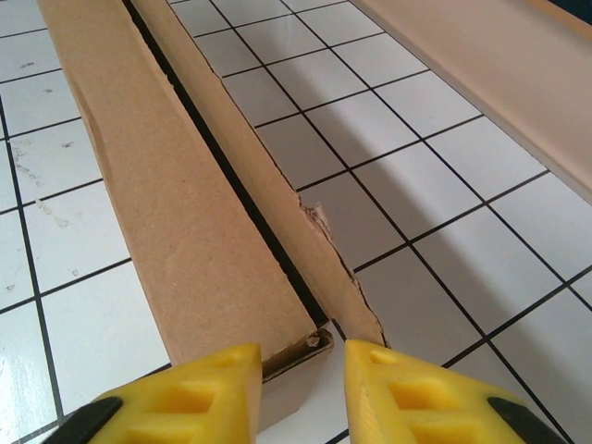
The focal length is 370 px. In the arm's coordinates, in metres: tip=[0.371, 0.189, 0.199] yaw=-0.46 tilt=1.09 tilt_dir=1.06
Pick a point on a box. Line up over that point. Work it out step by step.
Box: pixel (239, 264)
Going straight down, the gripper lands at: (277, 437)
Error right in the image: about -0.020 m
Error up in the image: about 0.040 m
Image right, in the arm's axes = (cos(yaw), sin(yaw)) = (cos(-0.46), sin(-0.46)) = (0.896, -0.444)
Image up, in the arm's axes = (-sin(yaw), cos(yaw)) = (0.444, 0.896)
Move = error right * image right + error up * image up = -0.020 * (0.896, -0.444) + 0.040 * (0.444, 0.896) = (0.000, 0.045) m
New position = tip + move = (0.371, 0.189) + (0.000, 0.045) = (0.371, 0.234) m
Distance to move = sqrt(0.000^2 + 0.045^2) = 0.045 m
Lined up before moving (within 0.02 m)? 0.045 >= 0.02, so no
